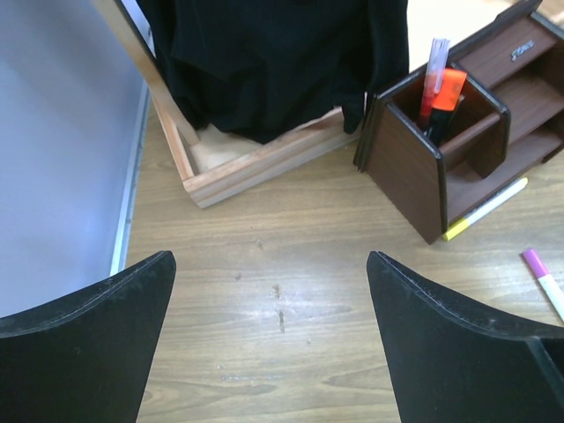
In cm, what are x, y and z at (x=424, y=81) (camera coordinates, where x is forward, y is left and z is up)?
(31.8, -13.0, 12.5)

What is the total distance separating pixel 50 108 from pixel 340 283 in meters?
0.382

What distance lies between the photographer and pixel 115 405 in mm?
100

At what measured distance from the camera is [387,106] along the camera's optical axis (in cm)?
31.4

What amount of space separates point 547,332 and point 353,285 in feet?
1.093

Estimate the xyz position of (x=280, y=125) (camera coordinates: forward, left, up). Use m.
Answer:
(0.396, 0.004, 0.103)

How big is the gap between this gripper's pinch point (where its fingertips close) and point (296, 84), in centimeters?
20.7

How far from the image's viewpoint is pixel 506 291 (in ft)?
1.208

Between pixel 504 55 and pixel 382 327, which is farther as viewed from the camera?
pixel 504 55

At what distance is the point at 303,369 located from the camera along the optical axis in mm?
363

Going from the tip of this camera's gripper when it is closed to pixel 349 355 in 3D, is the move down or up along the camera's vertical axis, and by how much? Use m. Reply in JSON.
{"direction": "down", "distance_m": 0.129}

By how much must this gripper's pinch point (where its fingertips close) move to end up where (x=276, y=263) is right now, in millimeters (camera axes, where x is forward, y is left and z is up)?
(260, 3, -38)

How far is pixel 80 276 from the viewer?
42.0 centimetres

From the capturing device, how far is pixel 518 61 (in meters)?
0.325

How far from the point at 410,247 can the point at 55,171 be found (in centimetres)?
41.5

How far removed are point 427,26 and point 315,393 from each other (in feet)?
1.724

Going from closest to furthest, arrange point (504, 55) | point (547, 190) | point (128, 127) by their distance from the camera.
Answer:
point (504, 55) → point (547, 190) → point (128, 127)

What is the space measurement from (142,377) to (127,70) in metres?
0.562

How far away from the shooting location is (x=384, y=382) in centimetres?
34.9

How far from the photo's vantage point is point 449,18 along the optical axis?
51.2 centimetres

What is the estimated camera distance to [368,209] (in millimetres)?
421

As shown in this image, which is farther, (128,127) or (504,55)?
(128,127)

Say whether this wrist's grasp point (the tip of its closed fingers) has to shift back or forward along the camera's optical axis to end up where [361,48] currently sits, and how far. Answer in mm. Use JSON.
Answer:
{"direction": "forward", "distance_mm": 142}

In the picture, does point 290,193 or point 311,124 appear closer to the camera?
point 311,124

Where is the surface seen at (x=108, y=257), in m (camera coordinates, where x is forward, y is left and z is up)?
(0.463, 0.237, -0.057)

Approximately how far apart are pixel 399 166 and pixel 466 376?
30.7 centimetres

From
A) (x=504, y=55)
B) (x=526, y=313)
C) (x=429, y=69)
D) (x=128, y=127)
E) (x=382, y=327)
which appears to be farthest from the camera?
(x=128, y=127)
